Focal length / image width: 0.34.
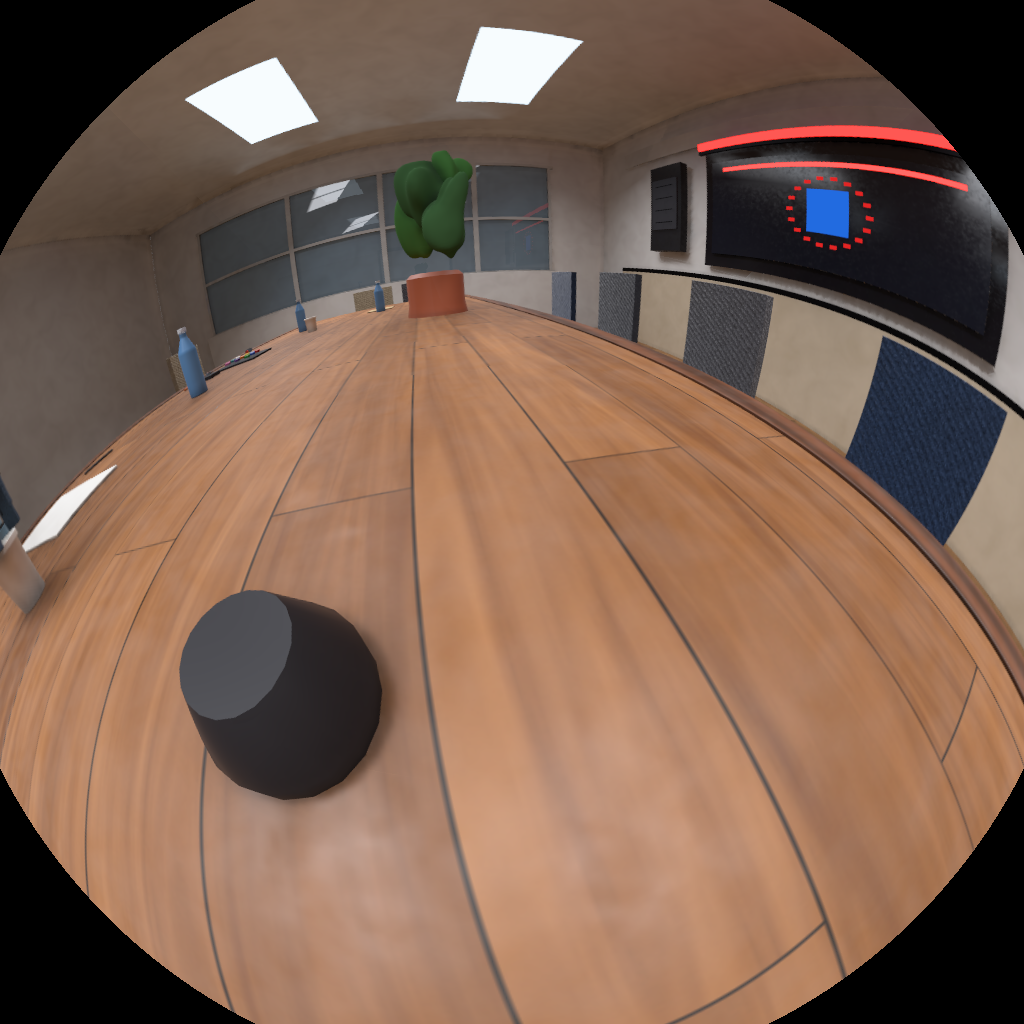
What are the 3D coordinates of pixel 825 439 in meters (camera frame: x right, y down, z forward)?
(2.777, -0.642, 2.118)

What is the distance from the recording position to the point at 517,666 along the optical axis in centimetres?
14.0

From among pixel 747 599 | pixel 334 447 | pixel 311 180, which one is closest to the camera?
pixel 747 599

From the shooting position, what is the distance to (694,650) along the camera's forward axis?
0.452 feet

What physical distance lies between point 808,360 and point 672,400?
126.47 inches

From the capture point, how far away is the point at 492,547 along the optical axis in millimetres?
199

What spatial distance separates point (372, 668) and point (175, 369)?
343.9 cm

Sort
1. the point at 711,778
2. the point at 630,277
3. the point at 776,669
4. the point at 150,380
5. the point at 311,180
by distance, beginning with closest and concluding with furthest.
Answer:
the point at 711,778
the point at 776,669
the point at 630,277
the point at 311,180
the point at 150,380

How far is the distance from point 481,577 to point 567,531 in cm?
6.1

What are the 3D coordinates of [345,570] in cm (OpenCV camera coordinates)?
(-9.8, 3.4, 18.6)

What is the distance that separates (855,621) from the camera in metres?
0.129

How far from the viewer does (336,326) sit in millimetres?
1608

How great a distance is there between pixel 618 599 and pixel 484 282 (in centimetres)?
590.1

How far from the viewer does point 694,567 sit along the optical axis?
178mm

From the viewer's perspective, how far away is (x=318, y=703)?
9.5 centimetres

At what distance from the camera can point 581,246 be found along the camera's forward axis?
15.241ft

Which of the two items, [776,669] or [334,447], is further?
[334,447]

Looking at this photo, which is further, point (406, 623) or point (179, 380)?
point (179, 380)

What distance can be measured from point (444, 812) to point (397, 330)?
121.5 cm

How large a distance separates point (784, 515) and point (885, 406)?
1062 millimetres

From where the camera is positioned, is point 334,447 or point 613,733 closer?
point 613,733

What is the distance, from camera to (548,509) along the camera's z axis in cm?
22.4

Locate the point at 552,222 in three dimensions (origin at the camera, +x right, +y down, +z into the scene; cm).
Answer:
(67.3, -480.7, 429.5)
